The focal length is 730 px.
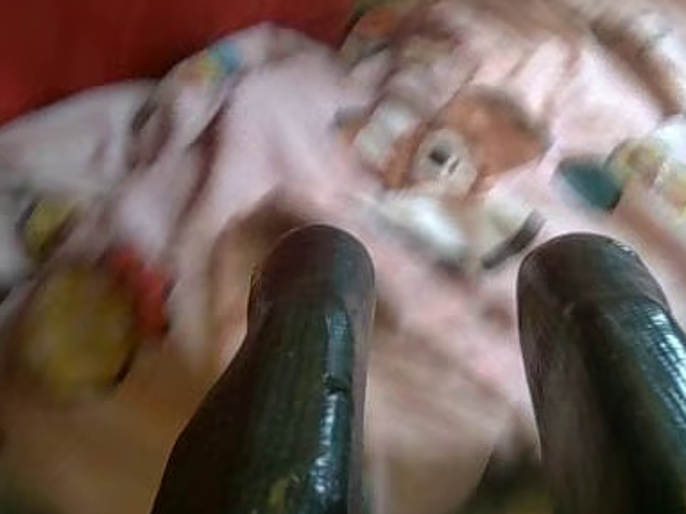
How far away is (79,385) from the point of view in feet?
1.136

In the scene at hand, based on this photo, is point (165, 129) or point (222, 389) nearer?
point (222, 389)

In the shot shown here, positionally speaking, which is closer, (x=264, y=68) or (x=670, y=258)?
(x=670, y=258)

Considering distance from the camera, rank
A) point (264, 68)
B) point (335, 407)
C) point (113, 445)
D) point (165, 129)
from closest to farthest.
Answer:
point (335, 407) → point (113, 445) → point (165, 129) → point (264, 68)

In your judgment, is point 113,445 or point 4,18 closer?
point 113,445

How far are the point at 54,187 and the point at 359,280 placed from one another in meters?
0.356

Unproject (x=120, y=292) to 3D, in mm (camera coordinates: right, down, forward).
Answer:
(-106, 17, 354)

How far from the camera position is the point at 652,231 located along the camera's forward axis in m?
0.441

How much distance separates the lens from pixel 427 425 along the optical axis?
1.058 feet

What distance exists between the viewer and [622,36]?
72.0 centimetres

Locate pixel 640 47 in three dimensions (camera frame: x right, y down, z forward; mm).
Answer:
(299, -211, 696)

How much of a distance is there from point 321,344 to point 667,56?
2.370 feet

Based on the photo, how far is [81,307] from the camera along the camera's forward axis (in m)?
0.357

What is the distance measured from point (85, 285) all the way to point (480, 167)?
11.92 inches

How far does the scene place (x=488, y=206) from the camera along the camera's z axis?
42.2 centimetres

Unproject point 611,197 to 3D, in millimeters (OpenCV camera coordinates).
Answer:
(177, -39, 461)

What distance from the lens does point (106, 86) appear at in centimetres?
50.6

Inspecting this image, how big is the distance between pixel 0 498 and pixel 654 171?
17.25 inches

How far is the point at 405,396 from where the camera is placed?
0.329 metres

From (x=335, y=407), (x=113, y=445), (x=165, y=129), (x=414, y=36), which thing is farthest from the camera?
(x=414, y=36)

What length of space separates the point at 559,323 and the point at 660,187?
44.0 centimetres

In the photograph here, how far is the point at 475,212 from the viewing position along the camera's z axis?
41.7 centimetres

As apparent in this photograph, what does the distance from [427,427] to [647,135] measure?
1.084ft
